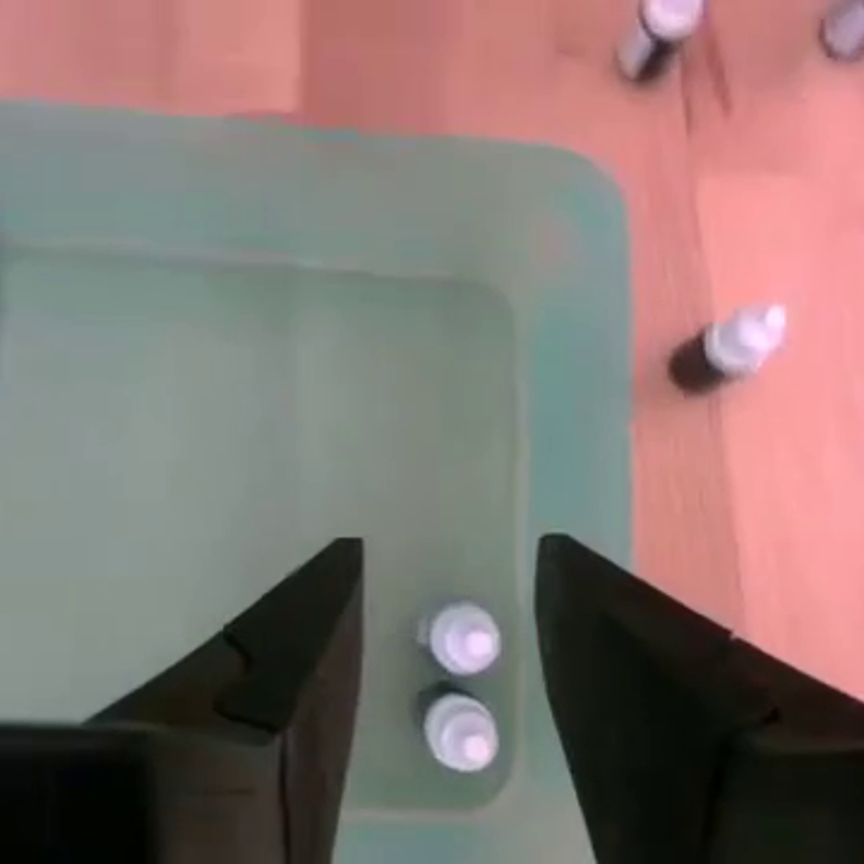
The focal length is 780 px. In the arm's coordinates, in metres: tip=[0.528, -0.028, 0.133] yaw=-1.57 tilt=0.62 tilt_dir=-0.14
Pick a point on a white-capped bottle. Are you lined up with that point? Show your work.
White-capped bottle: pixel (459, 632)
Where the gripper would land if lowered vertically: (377, 618)
Error right in the image ≈ 0.022 m
Error up in the image ≈ -0.004 m
Image right, in the arm's axes = (cos(yaw), sin(yaw)) = (cos(-1.57), sin(-1.57)) = (0.001, -1.000)
Image up, in the arm's axes = (-sin(yaw), cos(yaw)) = (1.000, 0.001)
Move = error right × image right + error up × image up = 0.022 × (0.001, -1.000) + (-0.004) × (1.000, 0.001) = (-0.004, -0.022) m
Target = tip + move = (0.528, -0.028) + (-0.004, -0.022) = (0.524, -0.050) m
Length of the move = √((-0.004)² + (-0.022)²) = 0.022 m
Lined up (within 0.02 m)? 0.022 ≥ 0.02, so no
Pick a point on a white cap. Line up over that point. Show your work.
White cap: pixel (742, 339)
Where the gripper would land if lowered vertically: (377, 618)
Error right in the image ≈ 0.105 m
Error up in the image ≈ 0.078 m
Image right, in the arm's axes = (cos(yaw), sin(yaw)) = (cos(-1.57), sin(-1.57)) = (0.001, -1.000)
Image up, in the arm's axes = (-sin(yaw), cos(yaw)) = (1.000, 0.001)
Move = error right × image right + error up × image up = 0.105 × (0.001, -1.000) + 0.078 × (1.000, 0.001) = (0.078, -0.105) m
Target = tip + move = (0.528, -0.028) + (0.078, -0.105) = (0.606, -0.133) m
Length of the move = √(0.078² + (-0.105)²) = 0.131 m
Lined up already (within 0.02 m)? 0.131 ≥ 0.02, so no
